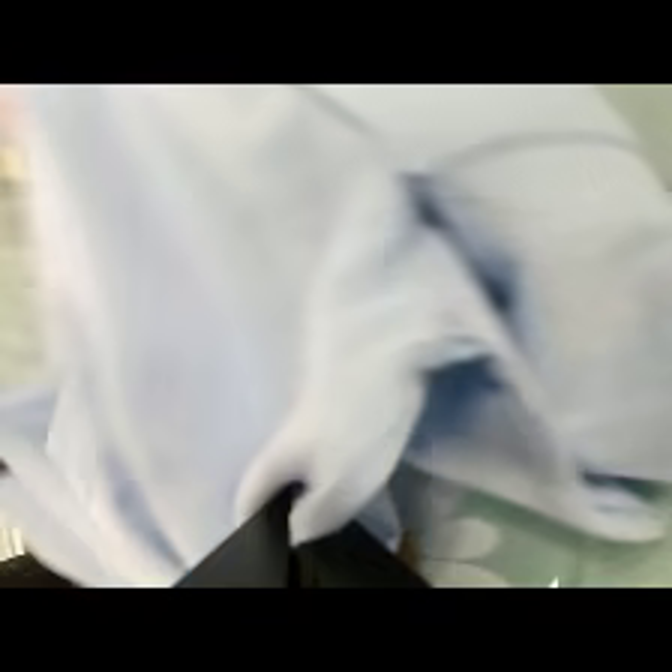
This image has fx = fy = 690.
does the camera sit more than 8 cm from the point at column 337, row 550
Yes.
does the camera sit more than 30 cm from the point at column 601, row 565
No.
does the camera sit more than 47 cm from the point at column 433, row 505
No.
does the camera sit more than 10 cm from the point at column 448, row 568
Yes.
Please estimate how far the point at column 433, row 505 lies from the point at column 448, row 568. Measure in cm.
2.3 cm.
